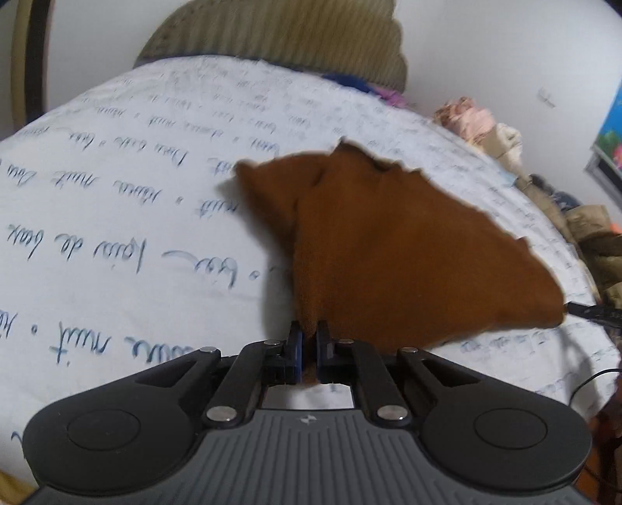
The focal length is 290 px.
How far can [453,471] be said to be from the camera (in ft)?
0.128

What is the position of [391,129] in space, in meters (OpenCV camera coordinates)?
(0.203, -0.309, 0.635)

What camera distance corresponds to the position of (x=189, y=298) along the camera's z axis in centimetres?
15.9

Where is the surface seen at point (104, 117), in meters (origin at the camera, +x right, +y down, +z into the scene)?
(-0.231, -0.160, 0.243)

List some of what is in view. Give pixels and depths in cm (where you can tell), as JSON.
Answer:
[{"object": "white sheet", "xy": [117, 218], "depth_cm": 17.8}, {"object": "small brown garment", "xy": [389, 249], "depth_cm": 23.6}, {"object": "black cable", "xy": [584, 384]}]

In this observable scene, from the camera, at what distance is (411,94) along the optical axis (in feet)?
7.183

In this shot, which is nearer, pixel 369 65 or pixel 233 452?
pixel 233 452

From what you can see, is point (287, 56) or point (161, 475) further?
point (287, 56)

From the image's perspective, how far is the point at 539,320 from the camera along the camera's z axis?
0.252 metres

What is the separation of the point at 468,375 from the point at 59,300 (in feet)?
0.646

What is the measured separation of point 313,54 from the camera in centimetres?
132.4

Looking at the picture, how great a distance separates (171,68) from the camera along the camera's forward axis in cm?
50.3

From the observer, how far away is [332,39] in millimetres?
1310

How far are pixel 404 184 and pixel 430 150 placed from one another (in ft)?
1.121

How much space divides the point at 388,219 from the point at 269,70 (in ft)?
2.037

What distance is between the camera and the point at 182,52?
0.874 meters

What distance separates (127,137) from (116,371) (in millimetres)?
236
